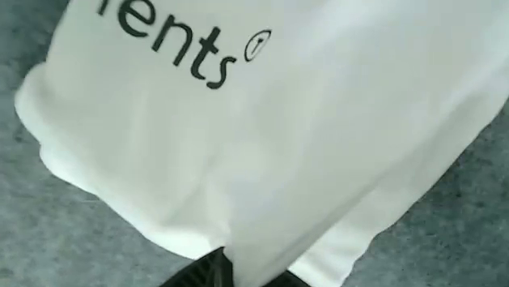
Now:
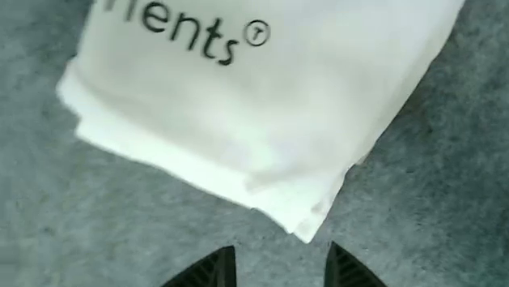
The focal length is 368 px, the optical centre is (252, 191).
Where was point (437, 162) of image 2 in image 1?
[459, 226]
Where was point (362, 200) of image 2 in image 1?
[377, 259]
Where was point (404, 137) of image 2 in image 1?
[431, 200]
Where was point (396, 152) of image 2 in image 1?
[420, 213]
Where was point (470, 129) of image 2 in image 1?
[497, 196]
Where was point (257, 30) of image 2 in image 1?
moved
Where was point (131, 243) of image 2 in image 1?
out of view
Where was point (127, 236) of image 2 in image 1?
[104, 281]
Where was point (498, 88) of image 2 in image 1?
out of view
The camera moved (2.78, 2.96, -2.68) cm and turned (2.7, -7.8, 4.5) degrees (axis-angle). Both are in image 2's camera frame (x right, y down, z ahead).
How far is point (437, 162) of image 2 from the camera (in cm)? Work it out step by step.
Match in image 1: (459, 226)
Lens distortion: small
With the camera's turn undone = (459, 226) rotated by (-2.7, 7.8, -4.5) degrees = (535, 228)
Shift in x = 535 − 437 = 98 px
Pixels from centre = 535 − 252 = 283 px
Depth = (focal length × move right − pixels from centre × move ahead) ÷ shift = (368 × 2.78 − 283 × (-2.68)) ÷ 98 = (1023.04 − (-758.44)) ÷ 98 = 1781.48 ÷ 98 = 18.2 cm
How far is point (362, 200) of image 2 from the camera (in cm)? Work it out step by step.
Match in image 1: (377, 259)
Lens distortion: small
With the camera's turn undone = (377, 259) rotated by (-2.7, 7.8, -4.5) degrees = (444, 269)
Shift in x = 444 − 362 = 82 px
Pixels from centre = 444 − 252 = 192 px
Depth = (focal length × move right − pixels from centre × move ahead) ÷ shift = (368 × 2.78 − 192 × (-2.68)) ÷ 82 = (1023.04 − (-514.56)) ÷ 82 = 1537.6 ÷ 82 = 18.8 cm
